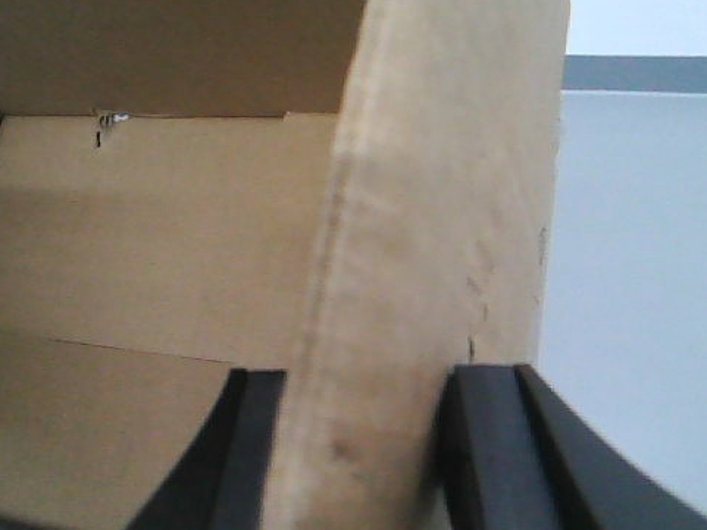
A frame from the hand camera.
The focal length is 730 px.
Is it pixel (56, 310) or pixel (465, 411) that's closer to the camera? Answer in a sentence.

That's pixel (465, 411).

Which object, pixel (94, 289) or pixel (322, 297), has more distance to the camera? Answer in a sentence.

Pixel (94, 289) is the more distant one.

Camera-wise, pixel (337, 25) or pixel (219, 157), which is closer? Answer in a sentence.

It looks like pixel (337, 25) is nearer.

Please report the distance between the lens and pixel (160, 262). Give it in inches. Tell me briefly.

14.9 inches.

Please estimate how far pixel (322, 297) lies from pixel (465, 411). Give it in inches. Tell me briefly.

About 1.1 inches.

